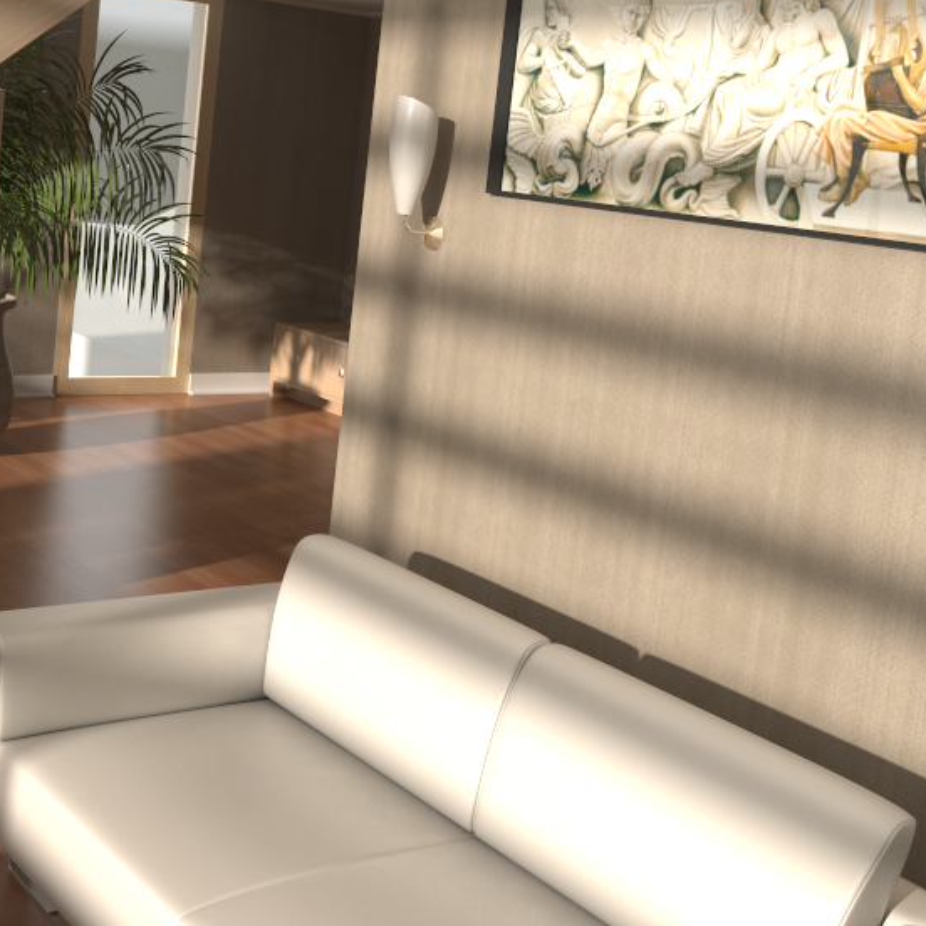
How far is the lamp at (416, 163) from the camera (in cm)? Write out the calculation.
Endpoints: (416, 99), (424, 243)
Actual size ≈ 34.0 cm
Apparent size = √((424 - 416)² + (243 - 99)²) = 144 px
Focal length ≈ 1490 px
Distance from the camera = focal length × actual size / apparent size = 1490 × 34.0 / 144 = 351.8 cm
